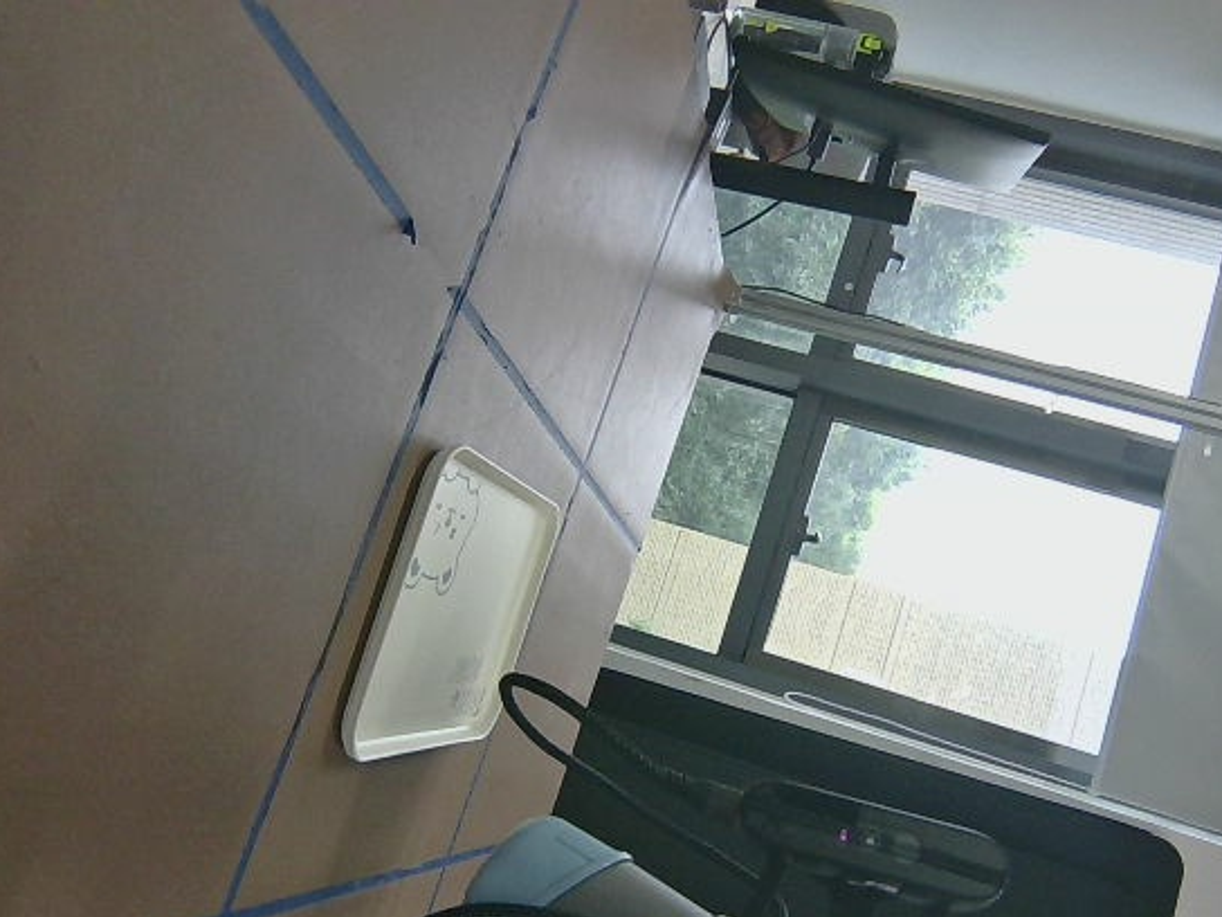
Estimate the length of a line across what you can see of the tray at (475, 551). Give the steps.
Real span ≈ 22.7 cm
Edge pixels: (408, 752), (500, 470)
Span in pixels = √((500 − 408)² + (752 − 470)²) = 297 px
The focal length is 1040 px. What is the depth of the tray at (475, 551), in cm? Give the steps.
Distance from the camera = focal length × real span / span in pixels = 1040 × 22.7 / 297 = 79.5 cm
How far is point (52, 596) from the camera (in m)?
0.399
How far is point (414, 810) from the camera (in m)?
0.860
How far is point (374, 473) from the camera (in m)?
0.624
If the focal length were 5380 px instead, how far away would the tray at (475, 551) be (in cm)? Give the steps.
Distance from the camera = focal length × real span / span in pixels = 5380 × 22.7 / 297 = 411.2 cm
